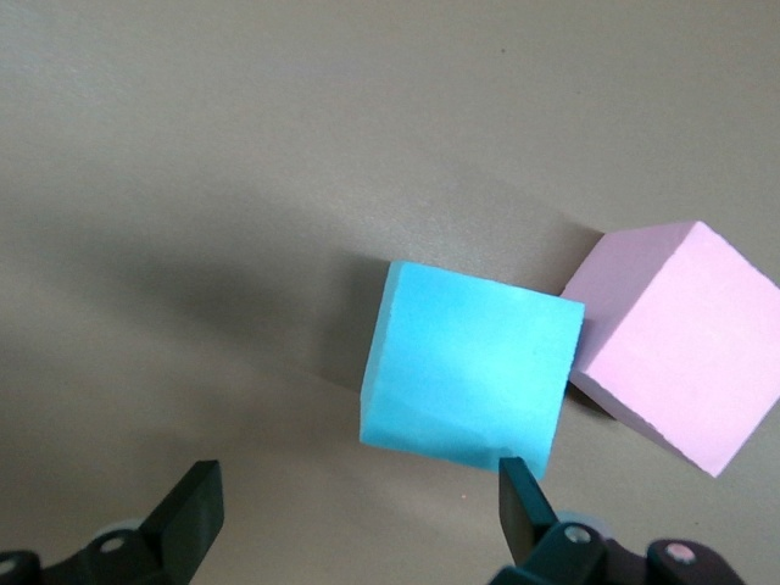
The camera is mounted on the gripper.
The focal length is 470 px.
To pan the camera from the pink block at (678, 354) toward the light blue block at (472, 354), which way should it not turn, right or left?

Right.

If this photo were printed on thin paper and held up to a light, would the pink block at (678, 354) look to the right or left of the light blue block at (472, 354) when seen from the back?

Left.

